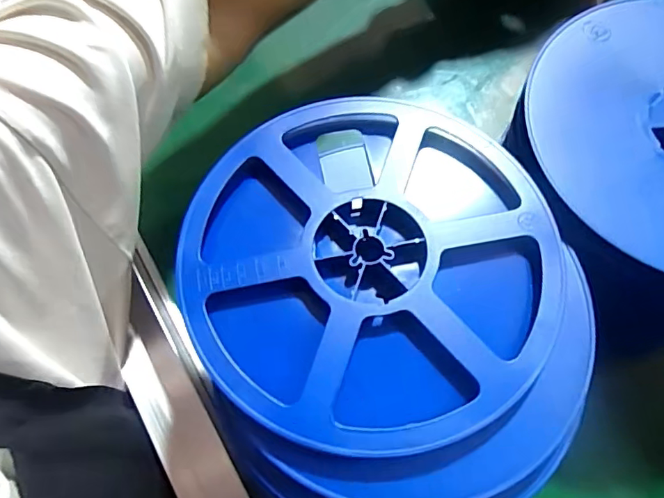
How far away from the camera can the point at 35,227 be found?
0.23 m

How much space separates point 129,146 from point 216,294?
0.09 meters

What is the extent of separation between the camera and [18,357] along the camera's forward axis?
0.746 feet

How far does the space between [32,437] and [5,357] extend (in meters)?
0.04

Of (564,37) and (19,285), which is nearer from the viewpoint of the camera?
(19,285)

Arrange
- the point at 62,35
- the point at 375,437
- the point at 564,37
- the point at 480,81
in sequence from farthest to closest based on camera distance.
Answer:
the point at 480,81
the point at 564,37
the point at 62,35
the point at 375,437

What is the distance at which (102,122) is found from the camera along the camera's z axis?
0.792 ft

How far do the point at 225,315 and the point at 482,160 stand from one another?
145 millimetres

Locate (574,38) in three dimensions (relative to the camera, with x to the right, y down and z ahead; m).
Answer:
(0.133, -0.116, 0.282)

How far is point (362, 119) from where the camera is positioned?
270mm

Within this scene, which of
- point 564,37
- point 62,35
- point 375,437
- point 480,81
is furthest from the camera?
point 480,81

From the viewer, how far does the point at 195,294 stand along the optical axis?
0.23 metres

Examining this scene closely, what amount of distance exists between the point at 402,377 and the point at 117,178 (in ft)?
0.56

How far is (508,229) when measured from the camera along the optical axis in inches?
9.42

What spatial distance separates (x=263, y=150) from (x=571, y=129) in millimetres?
158

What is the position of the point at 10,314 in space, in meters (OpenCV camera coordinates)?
(-0.146, 0.030, 0.233)

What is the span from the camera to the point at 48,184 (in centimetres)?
23.1

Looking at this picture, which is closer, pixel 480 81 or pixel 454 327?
pixel 454 327

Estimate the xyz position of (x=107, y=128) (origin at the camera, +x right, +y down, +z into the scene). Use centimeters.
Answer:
(-10.7, -5.8, 24.5)

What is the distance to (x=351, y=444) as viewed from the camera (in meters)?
0.20

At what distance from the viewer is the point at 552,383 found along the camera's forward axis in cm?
21.3

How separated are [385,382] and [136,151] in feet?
0.56

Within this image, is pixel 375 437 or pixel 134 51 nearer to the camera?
pixel 375 437
